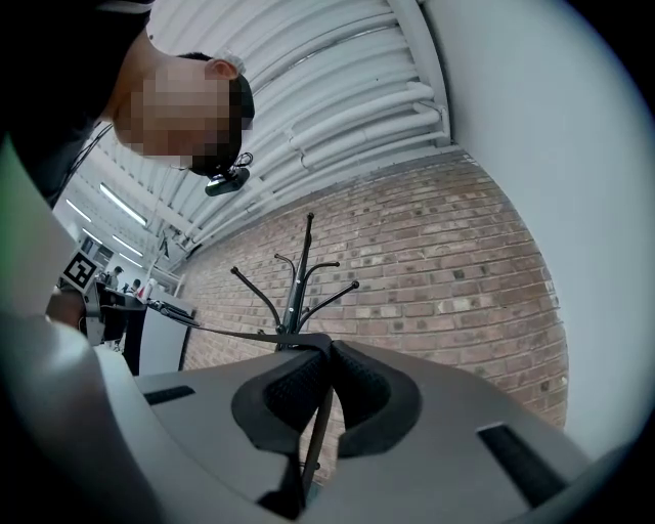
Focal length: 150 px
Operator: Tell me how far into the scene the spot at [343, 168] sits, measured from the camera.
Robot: 111.6 centimeters.
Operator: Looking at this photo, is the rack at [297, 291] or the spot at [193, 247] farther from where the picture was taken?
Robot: The spot at [193, 247].
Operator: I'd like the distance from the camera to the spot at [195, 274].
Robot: 195.1 centimeters.
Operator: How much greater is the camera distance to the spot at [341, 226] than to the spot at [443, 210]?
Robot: 26.9 centimeters.
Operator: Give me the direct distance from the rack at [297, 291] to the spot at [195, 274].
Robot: 247.5 centimeters.
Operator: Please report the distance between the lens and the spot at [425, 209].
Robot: 70.0 centimeters.
